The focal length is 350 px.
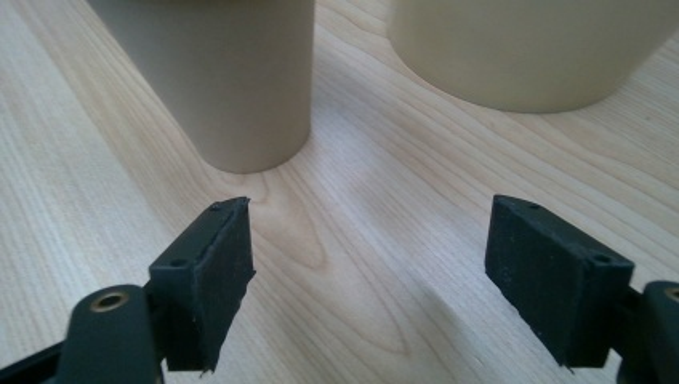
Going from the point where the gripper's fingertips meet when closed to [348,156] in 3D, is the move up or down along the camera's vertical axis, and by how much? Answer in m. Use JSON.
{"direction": "up", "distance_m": 0.024}

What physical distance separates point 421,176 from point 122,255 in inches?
4.75

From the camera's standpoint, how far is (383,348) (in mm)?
112

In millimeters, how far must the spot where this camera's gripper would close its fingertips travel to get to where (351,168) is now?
41

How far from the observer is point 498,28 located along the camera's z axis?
0.135 meters

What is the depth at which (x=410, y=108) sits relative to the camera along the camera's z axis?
0.167 meters

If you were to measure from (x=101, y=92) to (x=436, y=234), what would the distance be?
0.574 feet

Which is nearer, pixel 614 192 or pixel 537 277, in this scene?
pixel 537 277

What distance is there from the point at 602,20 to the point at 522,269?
0.355 ft

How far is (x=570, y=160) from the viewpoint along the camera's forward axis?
0.494ft

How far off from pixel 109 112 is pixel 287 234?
0.364ft

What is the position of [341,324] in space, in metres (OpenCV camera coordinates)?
(0.001, 0.044, 0.116)

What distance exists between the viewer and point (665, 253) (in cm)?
12.8

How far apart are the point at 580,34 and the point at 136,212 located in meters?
0.184

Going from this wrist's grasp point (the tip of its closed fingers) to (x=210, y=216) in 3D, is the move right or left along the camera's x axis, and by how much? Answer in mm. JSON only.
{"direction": "left", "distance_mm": 38}

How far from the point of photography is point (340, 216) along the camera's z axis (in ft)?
0.448

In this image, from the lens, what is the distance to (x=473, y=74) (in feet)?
0.513

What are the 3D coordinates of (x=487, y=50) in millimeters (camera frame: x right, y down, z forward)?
(63, -60, 145)

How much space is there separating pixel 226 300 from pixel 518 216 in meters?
0.066

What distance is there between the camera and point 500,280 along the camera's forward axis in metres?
0.086

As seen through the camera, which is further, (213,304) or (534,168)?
(534,168)

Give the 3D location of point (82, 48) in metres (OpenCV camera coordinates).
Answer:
(-0.142, -0.081, 0.192)

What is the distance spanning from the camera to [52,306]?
0.390 ft

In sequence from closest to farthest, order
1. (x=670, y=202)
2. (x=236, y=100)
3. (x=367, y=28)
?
1. (x=236, y=100)
2. (x=670, y=202)
3. (x=367, y=28)

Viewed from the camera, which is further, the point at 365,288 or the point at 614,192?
the point at 614,192

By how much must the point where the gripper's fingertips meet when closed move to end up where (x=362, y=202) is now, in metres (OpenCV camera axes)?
(0.001, -0.004, 0.028)

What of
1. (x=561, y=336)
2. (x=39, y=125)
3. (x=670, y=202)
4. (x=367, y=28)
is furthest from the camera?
(x=367, y=28)
